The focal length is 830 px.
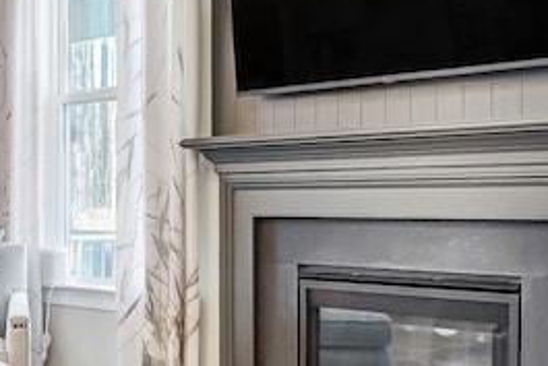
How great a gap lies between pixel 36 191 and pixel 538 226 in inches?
93.5

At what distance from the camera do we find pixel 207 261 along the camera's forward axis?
3.39m

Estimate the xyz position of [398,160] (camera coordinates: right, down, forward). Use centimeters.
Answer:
(41, -7, 285)

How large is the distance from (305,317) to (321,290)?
123 mm

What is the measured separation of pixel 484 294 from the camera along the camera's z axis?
108 inches

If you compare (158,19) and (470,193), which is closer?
(470,193)

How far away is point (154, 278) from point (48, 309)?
860 mm

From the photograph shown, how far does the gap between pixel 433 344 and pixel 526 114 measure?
829 millimetres

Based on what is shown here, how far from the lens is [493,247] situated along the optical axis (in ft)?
8.93

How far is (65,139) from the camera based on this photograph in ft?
13.3

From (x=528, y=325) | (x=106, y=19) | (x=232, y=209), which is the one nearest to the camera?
(x=528, y=325)

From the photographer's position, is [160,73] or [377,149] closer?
[377,149]

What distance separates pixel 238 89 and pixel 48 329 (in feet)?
5.16

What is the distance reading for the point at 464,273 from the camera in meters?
2.78

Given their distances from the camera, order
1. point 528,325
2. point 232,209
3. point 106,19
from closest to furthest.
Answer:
1. point 528,325
2. point 232,209
3. point 106,19

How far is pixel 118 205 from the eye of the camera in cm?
355

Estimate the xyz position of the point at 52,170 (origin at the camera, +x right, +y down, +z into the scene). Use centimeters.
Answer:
(-110, -6, 406)

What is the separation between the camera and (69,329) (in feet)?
12.7

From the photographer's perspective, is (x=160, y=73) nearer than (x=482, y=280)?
No

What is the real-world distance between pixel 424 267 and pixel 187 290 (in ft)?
3.27

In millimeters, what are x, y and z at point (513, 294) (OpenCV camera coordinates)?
(751, 355, 2701)

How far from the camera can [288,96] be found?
3.21m

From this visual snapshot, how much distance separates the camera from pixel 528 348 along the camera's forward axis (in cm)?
265
